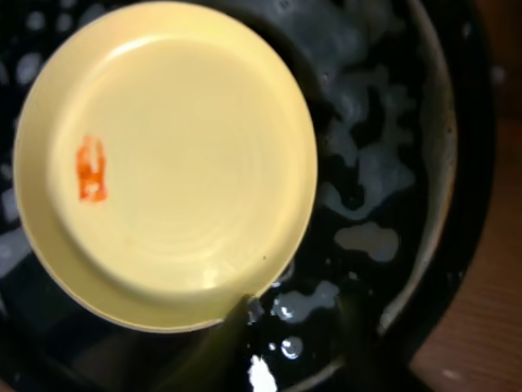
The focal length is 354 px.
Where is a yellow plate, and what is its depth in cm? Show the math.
Pixel: (165, 163)
Edges: (13, 167), (316, 167)
Size in pixels = 316 - 13 = 303 px
Real size ≈ 18.6 cm
Distance from the camera = focal length × real size / size in pixels = 354 × 18.6 / 303 = 21.7 cm
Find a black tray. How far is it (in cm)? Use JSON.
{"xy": [463, 163], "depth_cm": 19.1}
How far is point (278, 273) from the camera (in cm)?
20.4
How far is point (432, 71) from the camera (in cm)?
19.2
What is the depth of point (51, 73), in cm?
21.1
